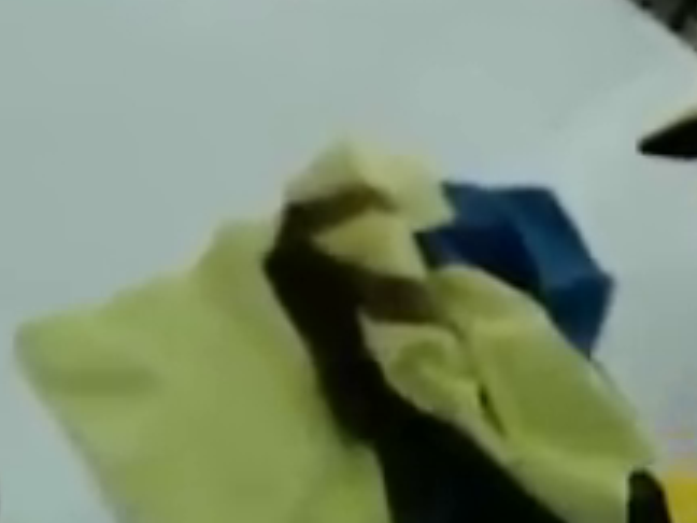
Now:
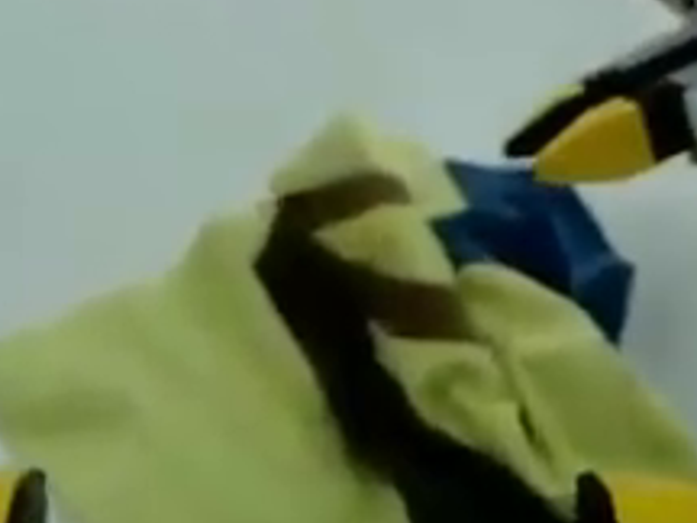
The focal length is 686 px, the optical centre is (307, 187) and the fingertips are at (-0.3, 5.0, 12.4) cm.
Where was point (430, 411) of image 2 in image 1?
[400, 384]
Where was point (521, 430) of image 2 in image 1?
[478, 403]
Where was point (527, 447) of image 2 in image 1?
[483, 417]
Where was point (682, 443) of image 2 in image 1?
[625, 421]
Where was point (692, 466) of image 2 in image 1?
[632, 441]
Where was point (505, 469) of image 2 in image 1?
[465, 436]
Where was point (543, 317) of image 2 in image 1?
[502, 309]
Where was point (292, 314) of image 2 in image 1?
[291, 302]
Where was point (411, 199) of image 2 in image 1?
[397, 210]
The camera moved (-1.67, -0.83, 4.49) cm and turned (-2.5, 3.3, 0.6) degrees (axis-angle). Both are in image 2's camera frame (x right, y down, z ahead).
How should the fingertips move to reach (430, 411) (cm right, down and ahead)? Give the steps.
In image 1: (400, 384)
Lens distortion: small
With the camera's turn undone = (400, 384) rotated by (2.5, -3.3, -0.6) degrees = (361, 350)
Shift in x = 361 - 430 = -69 px
Pixels from centre = 361 - 307 = 54 px
Depth = (focal length × move right - pixels from centre × move ahead) / shift = (686 × (-1.67) - 54 × 4.49) / (-69) = (-1145.62 - 242.46) / (-69) = -1388.08 / (-69) = 20.1 cm
Right of the camera ≈ 3.8 cm
Down from the camera ≈ 6.9 cm
Offset = (right, down, depth) - fingertips = (3.8, 6.9, 20.1) - (-0.3, 5.0, 12.4) = (4.1, 1.9, 7.7) cm
If I closed now, would that point be between the fingertips? no
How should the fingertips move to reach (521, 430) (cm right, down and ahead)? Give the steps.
In image 1: (478, 403)
Lens distortion: too large to triangulate
Depth by eye ≈ 19.3 cm
Right of the camera ≈ 6.5 cm
Down from the camera ≈ 7.4 cm
Offset = (right, down, depth) - fingertips = (6.5, 7.4, 19.3) - (-0.3, 5.0, 12.4) = (6.8, 2.4, 6.9) cm
If I closed now, would that point be between the fingertips? no
